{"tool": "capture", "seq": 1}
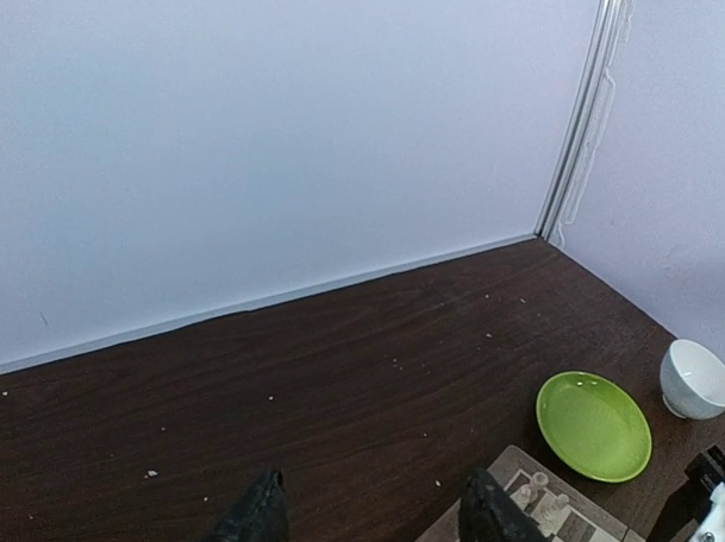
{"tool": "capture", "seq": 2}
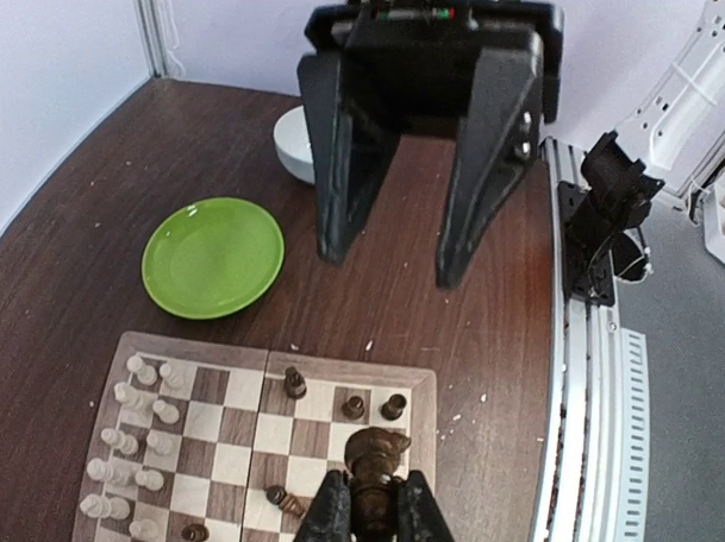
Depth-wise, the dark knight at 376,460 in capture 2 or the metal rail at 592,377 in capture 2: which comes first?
The dark knight

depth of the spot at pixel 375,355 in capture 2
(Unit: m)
About 0.360 m

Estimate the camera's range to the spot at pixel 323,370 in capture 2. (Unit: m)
About 0.322 m

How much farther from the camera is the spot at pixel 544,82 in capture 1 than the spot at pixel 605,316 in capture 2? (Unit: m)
0.181 m

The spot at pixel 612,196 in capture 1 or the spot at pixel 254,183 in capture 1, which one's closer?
The spot at pixel 254,183 in capture 1

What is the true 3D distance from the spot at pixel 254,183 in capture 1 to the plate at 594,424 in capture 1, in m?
About 0.467 m

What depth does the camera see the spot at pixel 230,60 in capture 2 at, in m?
About 0.636 m

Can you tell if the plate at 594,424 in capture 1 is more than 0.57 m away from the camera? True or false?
False

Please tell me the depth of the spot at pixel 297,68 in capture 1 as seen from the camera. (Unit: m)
About 0.384 m

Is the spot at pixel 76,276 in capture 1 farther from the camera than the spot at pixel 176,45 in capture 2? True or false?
False

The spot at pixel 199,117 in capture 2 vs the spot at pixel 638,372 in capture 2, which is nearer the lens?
The spot at pixel 638,372 in capture 2

